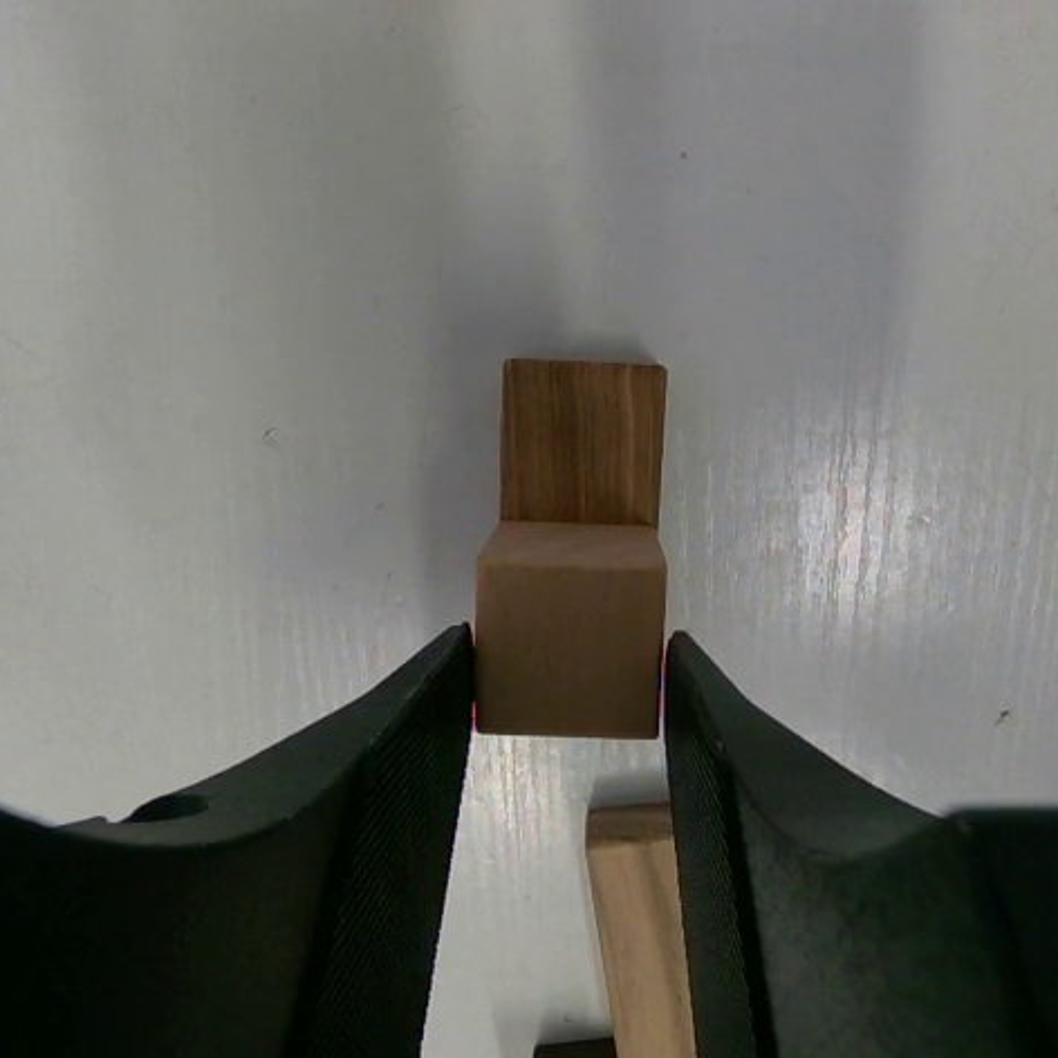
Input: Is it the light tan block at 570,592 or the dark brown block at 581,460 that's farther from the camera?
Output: dark brown block
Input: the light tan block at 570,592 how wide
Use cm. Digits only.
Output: 2.9
